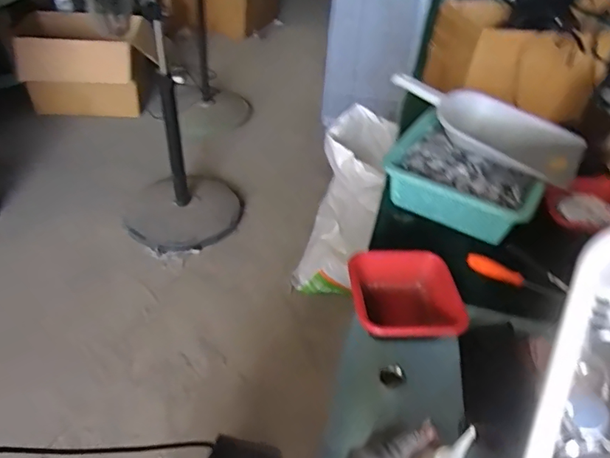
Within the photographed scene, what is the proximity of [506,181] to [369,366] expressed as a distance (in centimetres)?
47.3

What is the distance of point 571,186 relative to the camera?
919 millimetres

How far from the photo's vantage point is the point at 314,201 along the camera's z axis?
6.105 feet

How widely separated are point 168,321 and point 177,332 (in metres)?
0.05

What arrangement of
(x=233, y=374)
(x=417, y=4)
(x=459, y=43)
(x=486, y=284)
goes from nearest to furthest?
1. (x=486, y=284)
2. (x=459, y=43)
3. (x=233, y=374)
4. (x=417, y=4)

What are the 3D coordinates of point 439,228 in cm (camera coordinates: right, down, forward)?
(25.7, -0.1, 95.2)

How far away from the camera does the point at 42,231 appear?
5.743 feet

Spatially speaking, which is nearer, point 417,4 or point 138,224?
point 138,224

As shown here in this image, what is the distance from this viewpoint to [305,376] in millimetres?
1453

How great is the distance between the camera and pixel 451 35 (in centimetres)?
132.5

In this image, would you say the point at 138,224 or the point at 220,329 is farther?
the point at 138,224

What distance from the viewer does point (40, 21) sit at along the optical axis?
219.4 centimetres

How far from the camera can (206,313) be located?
1583 millimetres

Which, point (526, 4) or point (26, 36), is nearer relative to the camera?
point (526, 4)

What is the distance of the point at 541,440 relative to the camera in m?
0.38

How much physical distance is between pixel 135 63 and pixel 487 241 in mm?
1954

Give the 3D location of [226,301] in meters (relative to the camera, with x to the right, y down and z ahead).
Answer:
(-0.257, 0.237, 1.642)

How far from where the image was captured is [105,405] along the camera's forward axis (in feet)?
4.34

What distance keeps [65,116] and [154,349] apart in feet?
5.08

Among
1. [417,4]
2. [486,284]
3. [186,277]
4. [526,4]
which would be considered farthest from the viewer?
[417,4]

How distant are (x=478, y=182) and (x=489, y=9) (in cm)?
58.7

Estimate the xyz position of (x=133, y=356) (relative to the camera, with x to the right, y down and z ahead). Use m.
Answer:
(-0.490, 0.363, 1.423)

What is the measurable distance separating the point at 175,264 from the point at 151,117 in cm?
118.4
